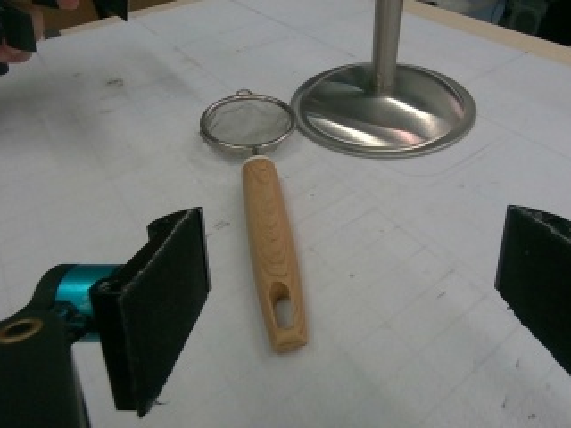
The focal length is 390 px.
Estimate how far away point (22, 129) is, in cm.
32.2
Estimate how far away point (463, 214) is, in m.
0.227
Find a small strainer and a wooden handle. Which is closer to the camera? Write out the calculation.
Small strainer: at (247, 122), depth ≈ 30.7 cm
Wooden handle: at (268, 227), depth ≈ 20.4 cm
Depths: 20.4 < 30.7
Answer: wooden handle
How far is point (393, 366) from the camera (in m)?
0.166
